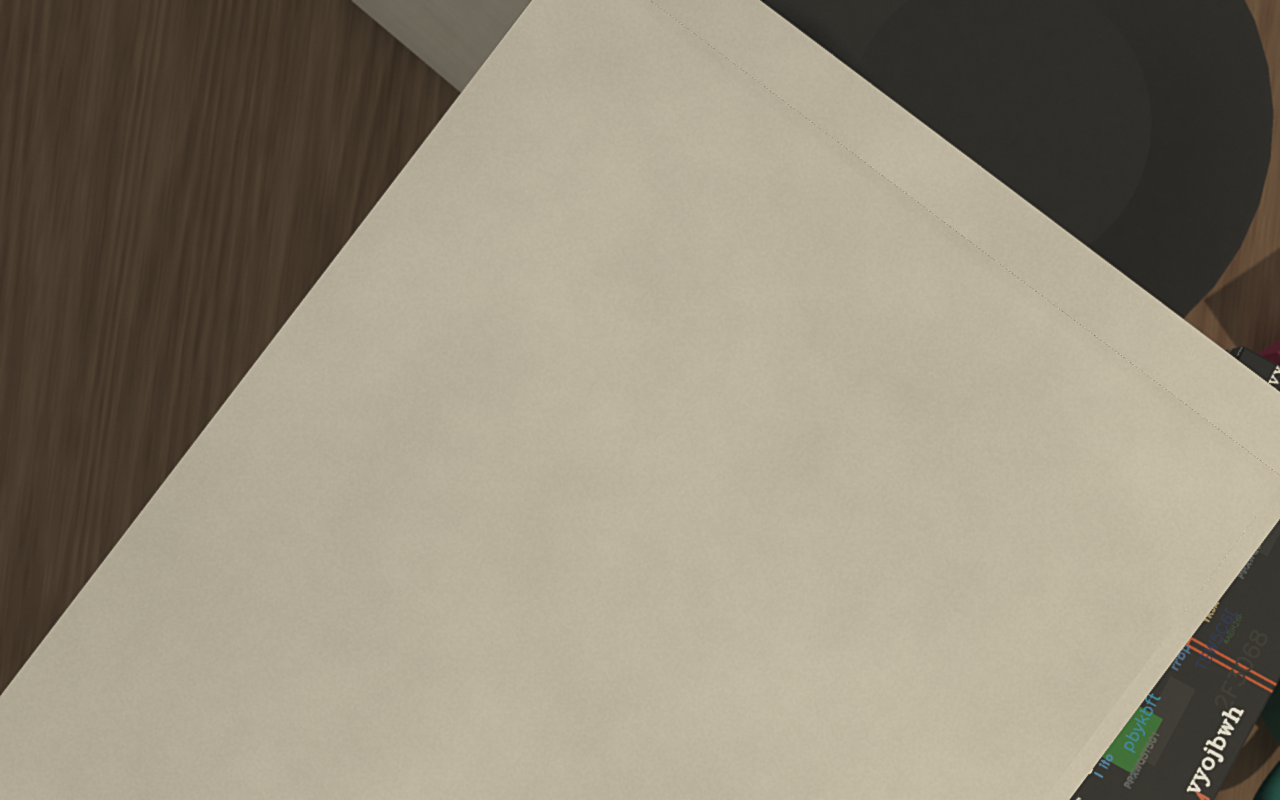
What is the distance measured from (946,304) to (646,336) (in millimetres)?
60

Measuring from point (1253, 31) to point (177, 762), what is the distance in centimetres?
74.0

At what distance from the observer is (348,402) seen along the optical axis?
1.798 feet

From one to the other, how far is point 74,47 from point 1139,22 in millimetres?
452

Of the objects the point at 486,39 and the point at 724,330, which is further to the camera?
the point at 486,39

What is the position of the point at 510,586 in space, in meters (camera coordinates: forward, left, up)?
(0.547, 0.026, -0.037)

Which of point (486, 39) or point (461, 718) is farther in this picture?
point (486, 39)

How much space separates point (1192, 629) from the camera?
54.7 centimetres

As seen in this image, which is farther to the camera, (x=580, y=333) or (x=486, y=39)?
(x=486, y=39)

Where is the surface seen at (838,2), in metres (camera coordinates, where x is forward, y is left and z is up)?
(1.168, -0.084, 0.168)

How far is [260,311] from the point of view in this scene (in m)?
1.18

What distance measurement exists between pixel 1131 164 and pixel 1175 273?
51mm

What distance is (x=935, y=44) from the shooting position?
3.855 feet

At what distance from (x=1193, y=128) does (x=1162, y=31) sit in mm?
43

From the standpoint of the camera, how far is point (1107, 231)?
46.15 inches

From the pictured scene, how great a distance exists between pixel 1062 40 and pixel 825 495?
0.67m

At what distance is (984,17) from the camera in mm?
1176

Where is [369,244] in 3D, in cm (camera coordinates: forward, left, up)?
(54.9, 5.4, 3.1)

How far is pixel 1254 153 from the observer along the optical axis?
115.9cm

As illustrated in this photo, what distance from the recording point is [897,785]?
1.790ft

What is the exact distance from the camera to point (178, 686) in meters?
0.55
